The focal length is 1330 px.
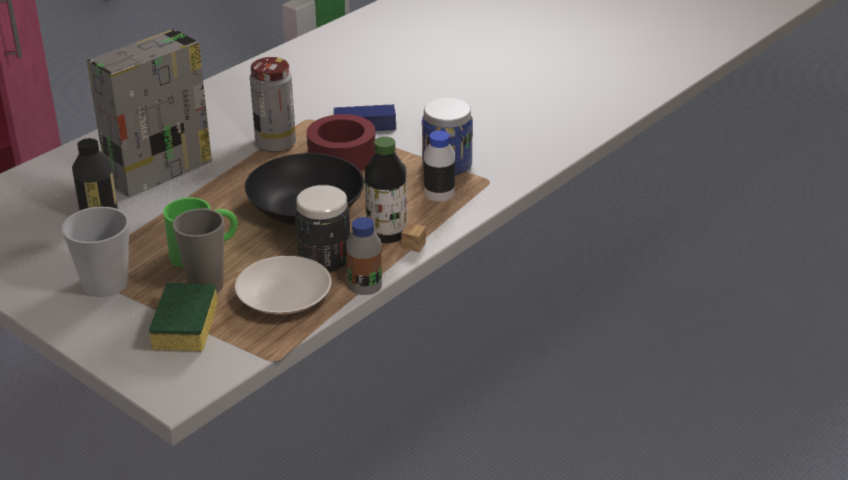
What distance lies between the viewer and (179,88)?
2.050 meters

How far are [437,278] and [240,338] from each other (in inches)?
52.09

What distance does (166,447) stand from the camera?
260.9 centimetres

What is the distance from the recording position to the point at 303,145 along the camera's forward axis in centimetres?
220.1

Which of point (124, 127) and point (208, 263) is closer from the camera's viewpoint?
point (208, 263)

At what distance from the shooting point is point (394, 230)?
76.89 inches

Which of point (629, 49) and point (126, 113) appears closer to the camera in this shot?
point (126, 113)

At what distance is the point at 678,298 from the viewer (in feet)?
9.857

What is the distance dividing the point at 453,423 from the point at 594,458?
28.9 cm

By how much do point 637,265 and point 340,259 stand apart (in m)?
1.364

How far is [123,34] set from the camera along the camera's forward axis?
415.1 cm

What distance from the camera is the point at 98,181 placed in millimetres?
1968

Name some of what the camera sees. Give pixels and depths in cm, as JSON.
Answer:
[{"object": "bowl", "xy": [283, 284], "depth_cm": 187.2}, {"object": "jar", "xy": [323, 226], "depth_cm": 185.2}]

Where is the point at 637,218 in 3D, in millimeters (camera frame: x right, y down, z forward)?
(524, -53, 3276)

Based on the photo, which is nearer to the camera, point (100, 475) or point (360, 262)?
point (360, 262)

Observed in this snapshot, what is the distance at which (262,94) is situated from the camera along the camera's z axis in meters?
2.118

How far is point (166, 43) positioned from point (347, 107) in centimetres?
34.8

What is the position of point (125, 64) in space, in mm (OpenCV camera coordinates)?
(-442, -260, 1976)
